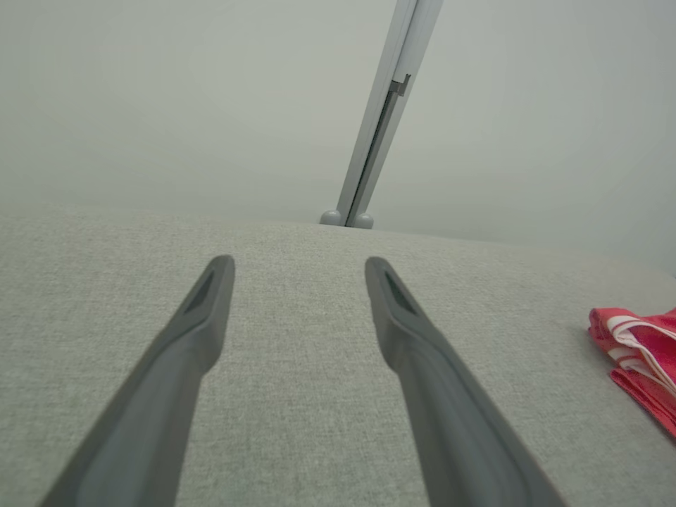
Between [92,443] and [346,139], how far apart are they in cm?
59.5

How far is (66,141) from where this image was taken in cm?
49.8

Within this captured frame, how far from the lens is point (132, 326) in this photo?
19.3 cm

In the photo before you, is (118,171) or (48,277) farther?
(118,171)

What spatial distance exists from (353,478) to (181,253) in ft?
0.643

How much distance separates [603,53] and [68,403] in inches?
33.60

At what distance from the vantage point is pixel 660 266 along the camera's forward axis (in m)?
0.993

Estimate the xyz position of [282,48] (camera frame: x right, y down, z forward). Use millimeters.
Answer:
(-82, -305, 496)

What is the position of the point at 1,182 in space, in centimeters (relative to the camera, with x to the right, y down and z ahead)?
(-55.2, -11.7, 50.7)

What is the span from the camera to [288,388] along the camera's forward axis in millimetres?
186

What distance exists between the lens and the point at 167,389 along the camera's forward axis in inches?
2.55

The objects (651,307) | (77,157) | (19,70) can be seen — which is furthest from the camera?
(77,157)

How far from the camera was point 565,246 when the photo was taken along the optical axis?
867 mm

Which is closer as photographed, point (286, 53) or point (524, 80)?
point (286, 53)

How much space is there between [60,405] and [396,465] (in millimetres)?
158

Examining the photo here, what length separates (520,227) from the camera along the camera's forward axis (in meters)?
0.805

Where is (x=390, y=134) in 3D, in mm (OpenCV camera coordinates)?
(93, -211, 615)

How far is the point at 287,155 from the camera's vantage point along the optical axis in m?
0.592

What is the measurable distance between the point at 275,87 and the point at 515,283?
43.1 cm

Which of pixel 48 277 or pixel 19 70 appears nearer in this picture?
pixel 48 277

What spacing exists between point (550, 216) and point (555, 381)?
67.1cm

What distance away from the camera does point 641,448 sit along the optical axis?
0.213 m

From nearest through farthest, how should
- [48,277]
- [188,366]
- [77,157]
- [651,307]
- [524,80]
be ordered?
[188,366]
[48,277]
[651,307]
[77,157]
[524,80]
